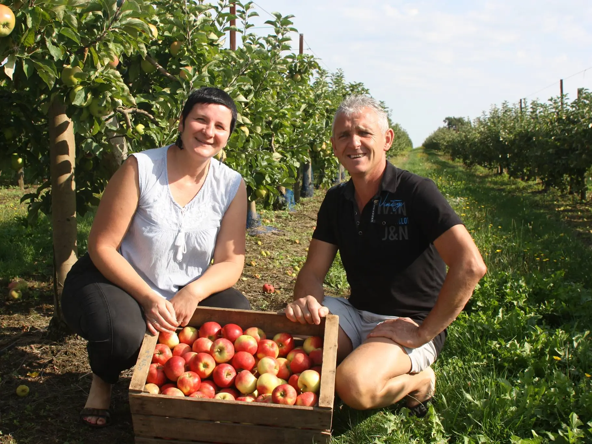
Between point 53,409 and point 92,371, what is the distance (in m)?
0.39

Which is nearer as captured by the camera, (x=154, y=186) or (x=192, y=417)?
(x=192, y=417)

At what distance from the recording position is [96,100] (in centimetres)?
244

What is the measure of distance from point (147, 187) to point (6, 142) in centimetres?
159

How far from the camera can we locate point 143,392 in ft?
5.80

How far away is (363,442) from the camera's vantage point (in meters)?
2.06

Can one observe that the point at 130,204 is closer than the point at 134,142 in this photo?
Yes

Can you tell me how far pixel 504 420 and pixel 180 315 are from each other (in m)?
1.40

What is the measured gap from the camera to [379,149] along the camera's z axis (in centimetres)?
235

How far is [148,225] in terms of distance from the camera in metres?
2.28

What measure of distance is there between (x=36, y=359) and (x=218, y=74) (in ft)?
6.80

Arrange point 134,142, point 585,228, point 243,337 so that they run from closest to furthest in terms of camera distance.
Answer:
point 243,337, point 134,142, point 585,228

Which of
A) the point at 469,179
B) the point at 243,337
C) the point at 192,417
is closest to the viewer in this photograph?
the point at 192,417

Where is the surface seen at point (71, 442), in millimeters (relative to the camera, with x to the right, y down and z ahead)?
(-912, 898, 2098)

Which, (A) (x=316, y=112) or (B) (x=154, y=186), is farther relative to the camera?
(A) (x=316, y=112)

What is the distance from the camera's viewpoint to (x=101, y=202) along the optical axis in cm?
224

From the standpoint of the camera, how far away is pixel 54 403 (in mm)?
2422

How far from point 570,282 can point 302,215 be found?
5.03 meters

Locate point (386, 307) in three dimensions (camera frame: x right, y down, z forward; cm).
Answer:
(41, 39, 236)

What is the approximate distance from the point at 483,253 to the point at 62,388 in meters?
3.74

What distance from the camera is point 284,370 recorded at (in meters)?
2.06

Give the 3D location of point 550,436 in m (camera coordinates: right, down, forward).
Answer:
(0.96, 0.81, 1.96)

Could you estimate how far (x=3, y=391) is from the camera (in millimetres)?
2502
